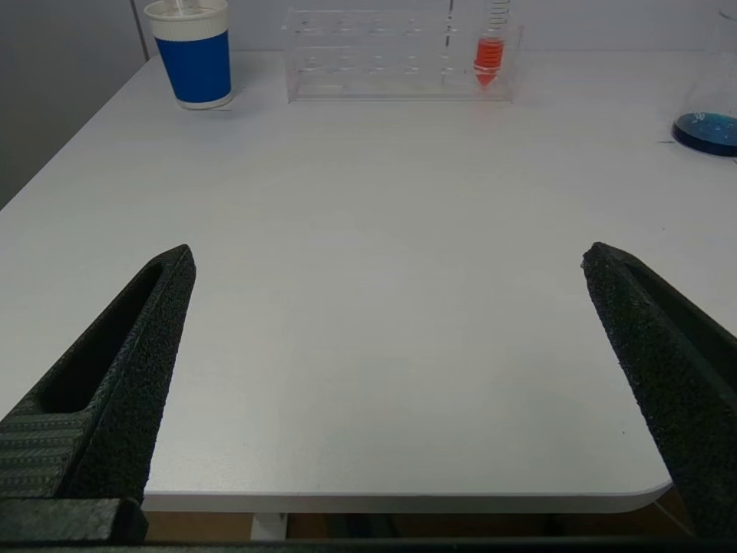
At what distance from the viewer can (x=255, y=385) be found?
250 millimetres

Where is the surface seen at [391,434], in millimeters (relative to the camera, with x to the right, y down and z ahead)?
(11, 73, 230)

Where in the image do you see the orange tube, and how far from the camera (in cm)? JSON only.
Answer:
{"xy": [488, 58], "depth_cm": 51.0}

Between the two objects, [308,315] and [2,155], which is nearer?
[308,315]

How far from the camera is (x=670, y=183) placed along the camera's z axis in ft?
1.322

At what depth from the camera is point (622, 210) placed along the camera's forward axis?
14.66 inches

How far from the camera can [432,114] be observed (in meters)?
0.505

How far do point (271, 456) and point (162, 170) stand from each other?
28.6 cm

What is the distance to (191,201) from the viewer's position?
1.227 ft

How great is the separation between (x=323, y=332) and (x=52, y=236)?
0.216m

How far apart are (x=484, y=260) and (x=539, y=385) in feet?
0.324

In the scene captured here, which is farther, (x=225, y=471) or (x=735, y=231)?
(x=735, y=231)

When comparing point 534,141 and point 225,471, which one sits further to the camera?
point 534,141

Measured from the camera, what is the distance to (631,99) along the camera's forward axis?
1.757 ft

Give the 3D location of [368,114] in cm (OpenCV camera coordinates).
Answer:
(-0.1, -16.5, 50.1)

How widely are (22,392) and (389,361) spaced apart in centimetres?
18.8

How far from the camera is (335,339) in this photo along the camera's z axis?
0.894 ft

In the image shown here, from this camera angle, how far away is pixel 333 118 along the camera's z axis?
1.620 feet
